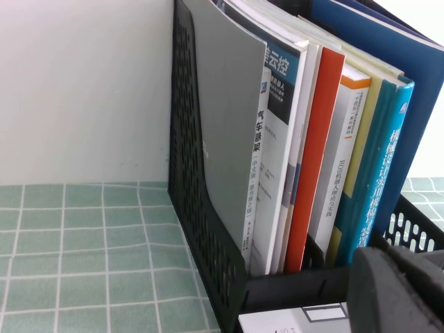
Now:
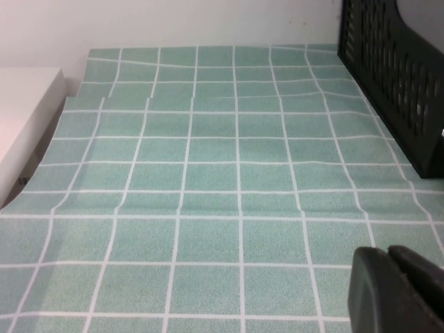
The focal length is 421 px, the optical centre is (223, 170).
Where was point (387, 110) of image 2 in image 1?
[203, 268]
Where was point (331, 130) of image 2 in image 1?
[153, 291]
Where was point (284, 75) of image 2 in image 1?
[115, 220]
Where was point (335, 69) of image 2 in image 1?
[164, 210]
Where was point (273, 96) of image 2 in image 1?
[101, 249]
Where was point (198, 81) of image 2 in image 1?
[21, 229]
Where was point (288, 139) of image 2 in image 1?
[111, 307]
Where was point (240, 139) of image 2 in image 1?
[60, 310]
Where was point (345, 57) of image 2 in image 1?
[174, 198]
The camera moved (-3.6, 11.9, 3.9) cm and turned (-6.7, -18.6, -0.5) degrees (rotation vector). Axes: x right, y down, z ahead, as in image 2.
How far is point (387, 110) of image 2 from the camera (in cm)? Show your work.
Same point in image 1: (203, 268)
Lens distortion: small
Corrected for the turn = (203, 268) rotated by (6.7, 18.6, 0.5) degrees = (341, 220)
Disparity in y = 220 - 110 = 110 px
Pixels from centre = 220 - 170 = 50 px
Depth = (focal length * move down - pixels from centre * move ahead) / disparity = (421 * 11.9 - 50 * 3.9) / 110 = (5009.9 - 195) / 110 = 4814.9 / 110 = 43.8 cm
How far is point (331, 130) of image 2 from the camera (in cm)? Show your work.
Same point in image 1: (153, 291)
Lens distortion: small
Corrected for the turn = (153, 291) rotated by (6.7, 18.6, 0.5) degrees = (290, 239)
Disparity in y = 239 - 130 = 109 px
Pixels from centre = 239 - 170 = 69 px
Depth = (focal length * move down - pixels from centre * move ahead) / disparity = (421 * 11.9 - 69 * 3.9) / 109 = (5009.9 - 269.1) / 109 = 4740.8 / 109 = 43.5 cm
